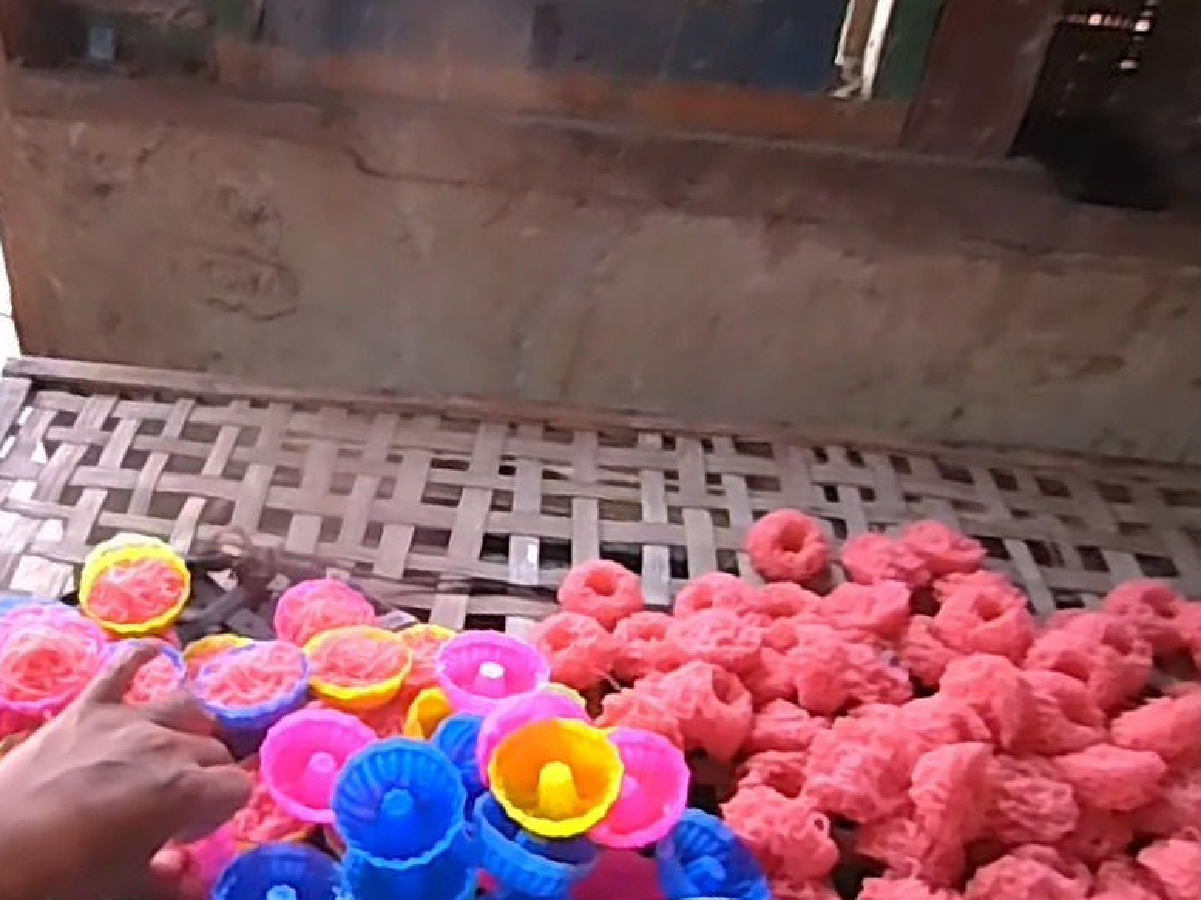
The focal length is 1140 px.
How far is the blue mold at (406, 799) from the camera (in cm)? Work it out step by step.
Edge pixels: (330, 800), (466, 799)
Real span ≈ 6.4 cm
Span in pixels = √((466 − 330)² + (800 − 799)²) = 136 px
Distance from the camera = focal length × real span / span in pixels = 1140 × 6.4 / 136 = 53.6 cm
